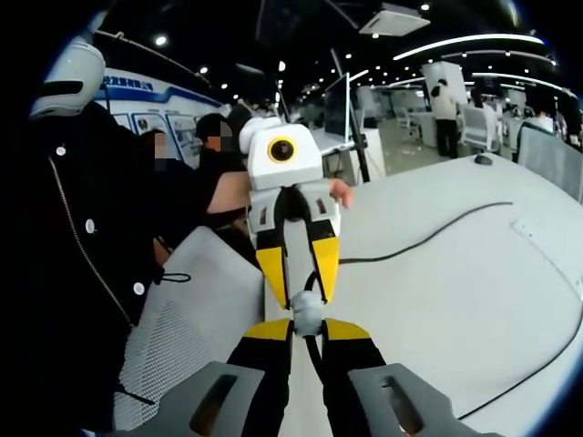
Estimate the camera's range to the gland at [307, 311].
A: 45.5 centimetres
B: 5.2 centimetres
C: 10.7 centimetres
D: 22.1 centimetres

C

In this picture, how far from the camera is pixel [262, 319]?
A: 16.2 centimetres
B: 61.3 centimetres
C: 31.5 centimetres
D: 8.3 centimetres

C

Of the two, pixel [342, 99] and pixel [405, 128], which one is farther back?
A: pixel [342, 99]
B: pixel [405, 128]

B

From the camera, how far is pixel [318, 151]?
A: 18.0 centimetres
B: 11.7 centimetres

A

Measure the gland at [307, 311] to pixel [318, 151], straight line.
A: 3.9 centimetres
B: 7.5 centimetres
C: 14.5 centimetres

C

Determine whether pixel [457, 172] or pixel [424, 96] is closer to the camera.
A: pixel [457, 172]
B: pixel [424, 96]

A

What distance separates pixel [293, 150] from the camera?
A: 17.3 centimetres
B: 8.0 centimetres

A

